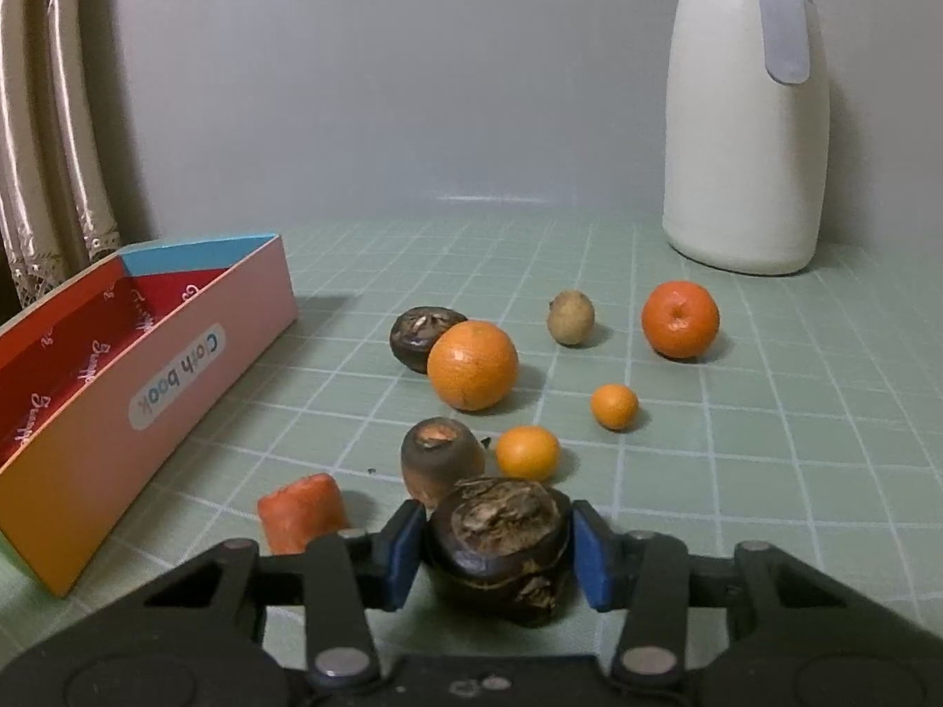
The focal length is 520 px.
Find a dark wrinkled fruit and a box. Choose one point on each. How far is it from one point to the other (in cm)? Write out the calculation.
Dark wrinkled fruit: at (496, 537), depth ≈ 11.5 cm
Box: at (85, 390), depth ≈ 14.9 cm
Gap in the image plane ≈ 15.7 cm
Depth gap = 14.9 - 11.5 = 3.4 cm
Straight-line distance = √(gap in the image plane² + depth gap²) = √(15.7² + 3.4²) = 16.1 cm
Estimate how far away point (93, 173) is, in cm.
52.0
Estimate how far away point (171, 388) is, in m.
0.199
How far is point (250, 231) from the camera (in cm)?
57.5
